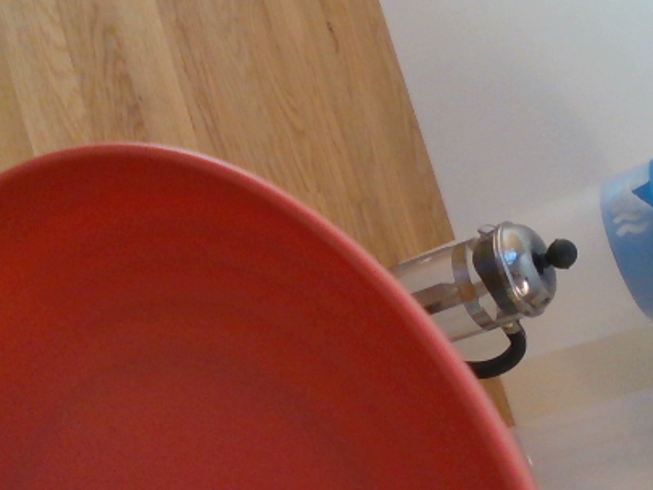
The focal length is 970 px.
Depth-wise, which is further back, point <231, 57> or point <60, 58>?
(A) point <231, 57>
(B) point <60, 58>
A
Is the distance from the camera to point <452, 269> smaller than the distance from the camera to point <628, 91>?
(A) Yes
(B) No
A
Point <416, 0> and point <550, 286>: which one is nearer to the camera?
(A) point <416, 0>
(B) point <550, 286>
B
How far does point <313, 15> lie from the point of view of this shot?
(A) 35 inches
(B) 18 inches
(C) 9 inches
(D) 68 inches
A
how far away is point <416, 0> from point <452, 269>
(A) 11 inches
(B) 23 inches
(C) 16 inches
C
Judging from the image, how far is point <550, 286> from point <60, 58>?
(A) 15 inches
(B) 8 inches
A
